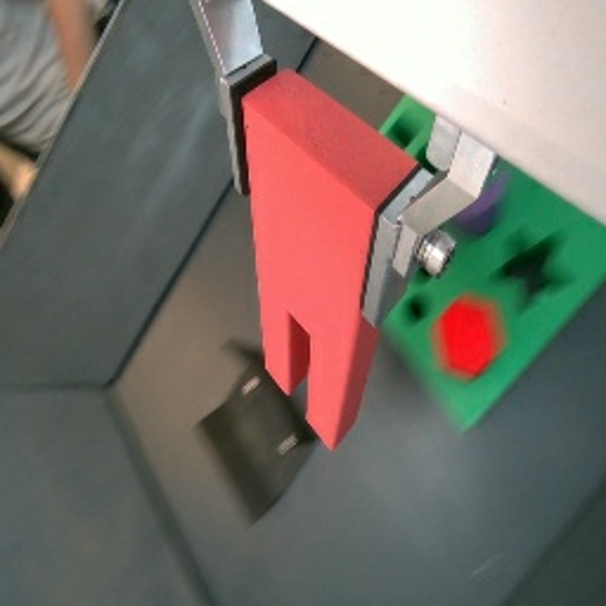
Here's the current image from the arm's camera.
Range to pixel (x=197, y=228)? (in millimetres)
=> 549 mm.
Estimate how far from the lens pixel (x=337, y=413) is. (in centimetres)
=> 19 cm.
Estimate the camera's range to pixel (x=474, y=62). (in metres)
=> 0.07 m.
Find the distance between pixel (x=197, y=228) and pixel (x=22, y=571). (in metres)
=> 0.39 m.
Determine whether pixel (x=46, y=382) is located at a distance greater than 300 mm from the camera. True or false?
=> True.
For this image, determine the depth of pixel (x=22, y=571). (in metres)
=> 0.45 m.
